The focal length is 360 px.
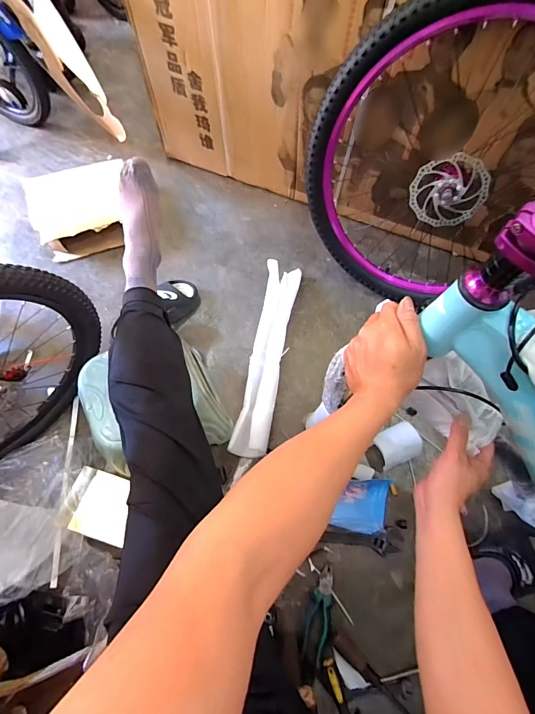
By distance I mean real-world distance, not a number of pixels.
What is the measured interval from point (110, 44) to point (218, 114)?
0.880 meters

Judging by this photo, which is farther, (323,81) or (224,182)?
(224,182)

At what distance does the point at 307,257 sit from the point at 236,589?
38.78 inches

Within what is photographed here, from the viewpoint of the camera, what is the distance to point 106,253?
111.8 centimetres

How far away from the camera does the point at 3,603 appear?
69.1 cm

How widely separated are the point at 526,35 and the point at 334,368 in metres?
0.666

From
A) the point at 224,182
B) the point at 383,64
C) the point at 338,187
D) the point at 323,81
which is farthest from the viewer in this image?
the point at 224,182

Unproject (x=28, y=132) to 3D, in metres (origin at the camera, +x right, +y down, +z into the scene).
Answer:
(-0.883, -0.830, 1.315)

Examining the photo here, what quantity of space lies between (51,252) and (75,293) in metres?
0.552

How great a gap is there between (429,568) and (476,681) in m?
0.105

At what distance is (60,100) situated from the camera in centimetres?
140.0

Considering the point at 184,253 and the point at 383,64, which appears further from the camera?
the point at 184,253

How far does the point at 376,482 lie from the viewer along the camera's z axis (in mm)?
855

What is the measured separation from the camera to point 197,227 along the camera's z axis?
1133 mm

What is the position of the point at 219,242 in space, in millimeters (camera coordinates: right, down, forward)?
(-150, -359, 1116)

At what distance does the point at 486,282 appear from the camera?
1.058ft

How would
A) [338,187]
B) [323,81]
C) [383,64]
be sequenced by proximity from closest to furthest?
1. [383,64]
2. [323,81]
3. [338,187]

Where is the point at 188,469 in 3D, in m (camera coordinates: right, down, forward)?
(-0.125, 0.179, 0.566)

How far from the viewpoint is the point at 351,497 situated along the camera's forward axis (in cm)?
83.7

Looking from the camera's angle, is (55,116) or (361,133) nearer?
(361,133)

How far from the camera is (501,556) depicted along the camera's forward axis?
0.722 meters

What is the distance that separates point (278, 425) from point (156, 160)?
3.383ft

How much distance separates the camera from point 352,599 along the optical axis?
0.764m
